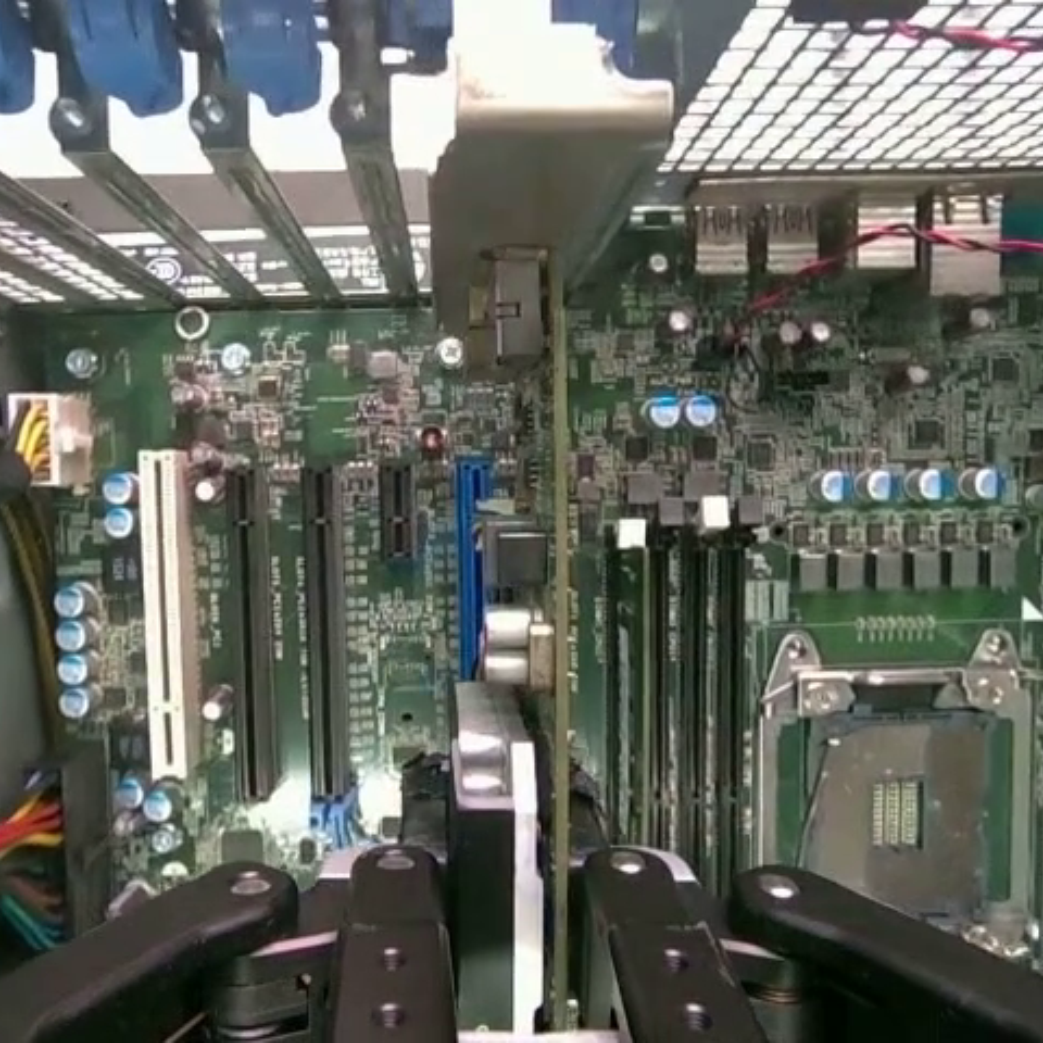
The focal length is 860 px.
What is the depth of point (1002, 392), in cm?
23.1
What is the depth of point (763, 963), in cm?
9.4
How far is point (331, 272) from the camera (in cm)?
20.3
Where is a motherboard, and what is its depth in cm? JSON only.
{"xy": [370, 587], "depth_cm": 23.4}
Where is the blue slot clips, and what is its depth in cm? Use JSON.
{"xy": [116, 55], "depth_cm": 10.8}
